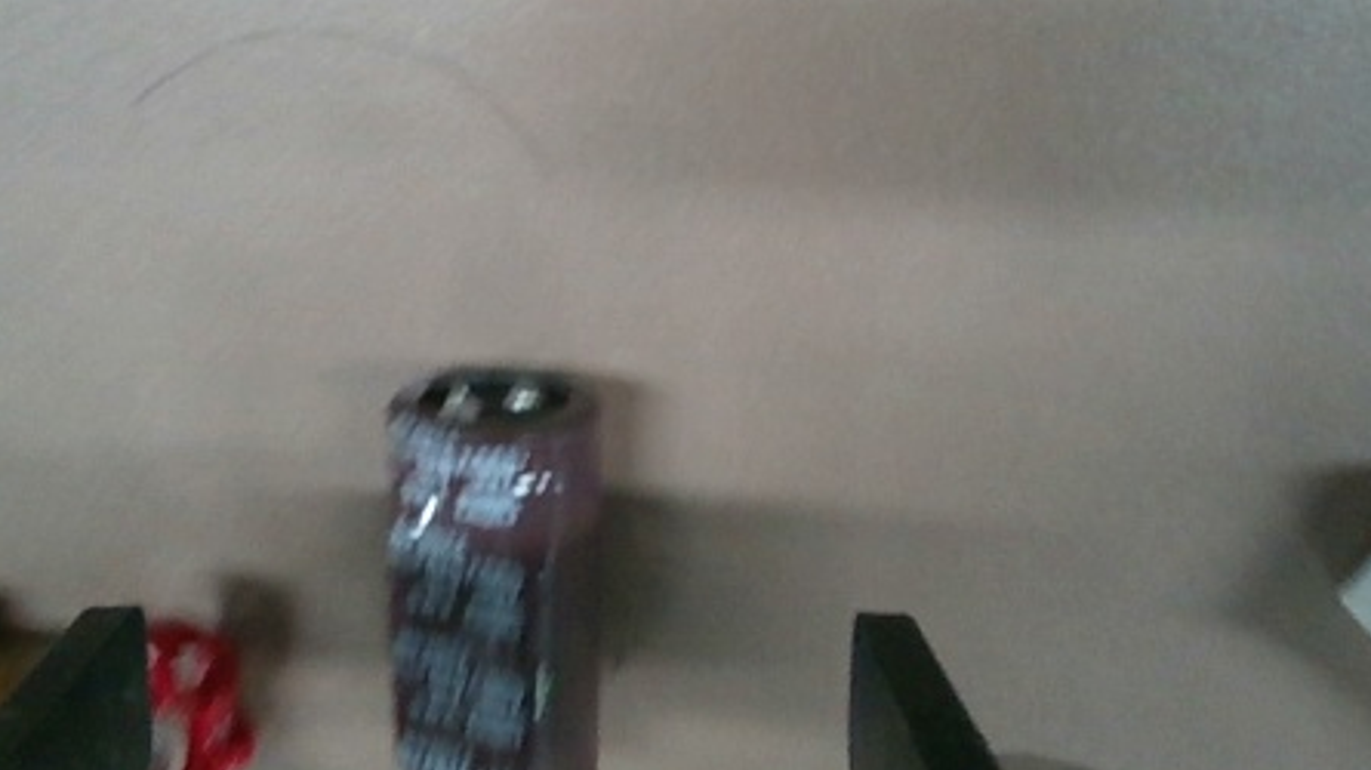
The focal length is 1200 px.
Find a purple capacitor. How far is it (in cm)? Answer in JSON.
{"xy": [494, 602], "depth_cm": 15.8}
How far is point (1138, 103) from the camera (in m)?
0.161
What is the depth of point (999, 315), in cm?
16.9
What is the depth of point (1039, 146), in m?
0.164
